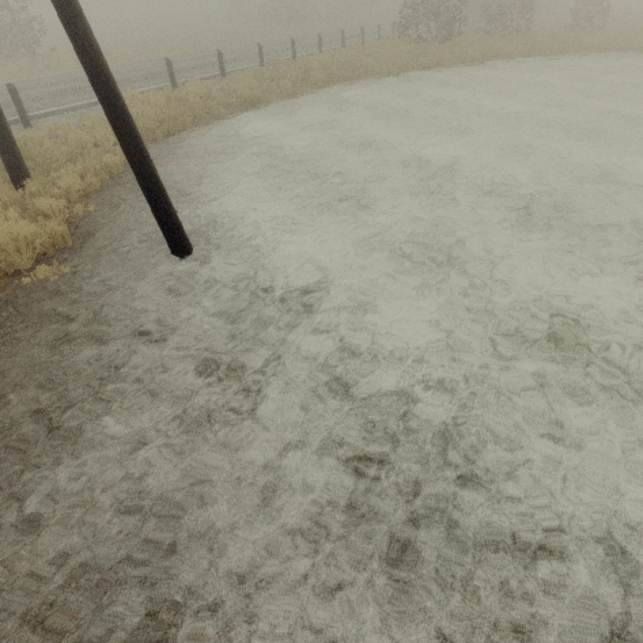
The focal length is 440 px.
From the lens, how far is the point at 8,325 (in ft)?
16.4

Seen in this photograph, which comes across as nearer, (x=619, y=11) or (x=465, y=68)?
(x=465, y=68)

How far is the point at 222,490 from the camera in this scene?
11.0 ft

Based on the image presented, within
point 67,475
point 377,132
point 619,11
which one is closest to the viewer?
point 67,475

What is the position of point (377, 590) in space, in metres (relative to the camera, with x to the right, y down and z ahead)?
(0.35, 1.62, 2.76)

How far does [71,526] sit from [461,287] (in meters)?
4.36

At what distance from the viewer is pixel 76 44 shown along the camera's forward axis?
15.6 ft

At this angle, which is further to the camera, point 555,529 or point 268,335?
point 268,335

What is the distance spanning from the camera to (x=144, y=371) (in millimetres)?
4354

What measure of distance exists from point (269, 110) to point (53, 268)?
9345 millimetres

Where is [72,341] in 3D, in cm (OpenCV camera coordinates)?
(-255, 18, 474)

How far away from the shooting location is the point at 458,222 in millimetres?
6630

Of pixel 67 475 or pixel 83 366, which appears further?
pixel 83 366

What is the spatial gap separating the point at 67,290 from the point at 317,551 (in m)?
4.41

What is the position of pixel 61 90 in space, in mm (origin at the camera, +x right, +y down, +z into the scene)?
(-8535, -7698, 14487)

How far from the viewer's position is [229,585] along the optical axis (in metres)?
2.86

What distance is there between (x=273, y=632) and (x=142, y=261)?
474 centimetres

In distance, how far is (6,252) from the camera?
579cm

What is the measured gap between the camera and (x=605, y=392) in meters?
3.83

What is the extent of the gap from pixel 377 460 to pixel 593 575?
60.6 inches

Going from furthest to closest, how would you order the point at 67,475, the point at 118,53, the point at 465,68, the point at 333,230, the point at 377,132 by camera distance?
the point at 118,53
the point at 465,68
the point at 377,132
the point at 333,230
the point at 67,475

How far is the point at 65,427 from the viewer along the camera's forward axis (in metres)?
3.88

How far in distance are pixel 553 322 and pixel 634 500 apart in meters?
2.04
